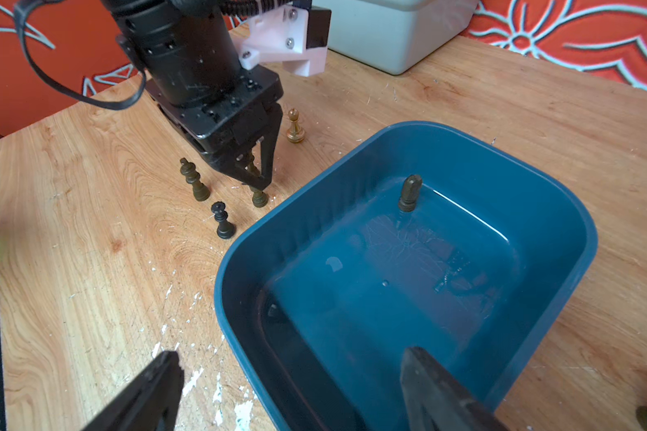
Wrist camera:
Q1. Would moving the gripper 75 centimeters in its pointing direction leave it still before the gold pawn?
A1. No

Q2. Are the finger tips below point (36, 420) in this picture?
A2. No

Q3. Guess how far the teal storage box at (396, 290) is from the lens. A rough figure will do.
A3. 24 centimeters

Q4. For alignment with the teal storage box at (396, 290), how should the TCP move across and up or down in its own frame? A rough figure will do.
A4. Right by 9 centimeters, down by 8 centimeters

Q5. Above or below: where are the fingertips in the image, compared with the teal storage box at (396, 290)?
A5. Below

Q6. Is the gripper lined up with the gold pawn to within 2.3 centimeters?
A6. Yes

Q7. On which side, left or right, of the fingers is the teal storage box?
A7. Right

